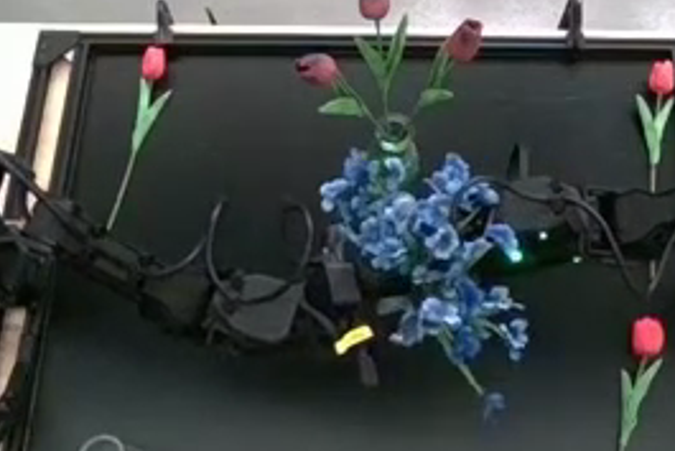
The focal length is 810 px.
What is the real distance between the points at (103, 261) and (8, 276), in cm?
23.4
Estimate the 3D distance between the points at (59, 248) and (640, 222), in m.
0.55
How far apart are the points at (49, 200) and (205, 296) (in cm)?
19.3
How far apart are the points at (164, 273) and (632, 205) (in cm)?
47.2
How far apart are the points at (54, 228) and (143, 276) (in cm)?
10.7
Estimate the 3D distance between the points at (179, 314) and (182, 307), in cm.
0.8
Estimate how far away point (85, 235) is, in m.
0.72
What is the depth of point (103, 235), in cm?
73.1
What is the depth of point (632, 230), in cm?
81.3
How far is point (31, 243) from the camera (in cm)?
68.3
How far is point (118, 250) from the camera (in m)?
0.74
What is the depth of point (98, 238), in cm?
72.7
